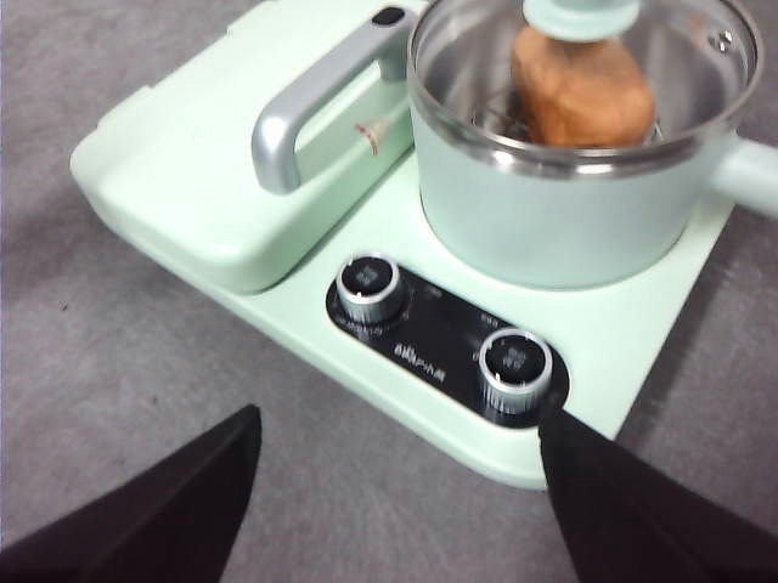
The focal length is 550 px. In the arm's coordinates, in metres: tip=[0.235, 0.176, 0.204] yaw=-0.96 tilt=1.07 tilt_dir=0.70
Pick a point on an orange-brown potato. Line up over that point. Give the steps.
Orange-brown potato: pixel (582, 91)
Going straight down, the gripper lands: below the image
Offset right in the image: about 0.077 m
Offset up in the image: about 0.177 m
Image right, in the arm's axes = (cos(yaw), sin(yaw)) = (cos(-0.96), sin(-0.96)) = (0.574, -0.819)
Image up, in the arm's axes = (-sin(yaw), cos(yaw)) = (0.819, 0.574)
Move = offset right * image right + offset up * image up = 0.077 * (0.574, -0.819) + 0.177 * (0.819, 0.574) = (0.189, 0.039) m
Target = tip + move = (0.235, 0.176) + (0.189, 0.039) = (0.424, 0.215) m
Length of the move = sqrt(0.189^2 + 0.039^2) = 0.193 m
Lined up before moving (within 0.02 m)? 0.193 >= 0.02, so no
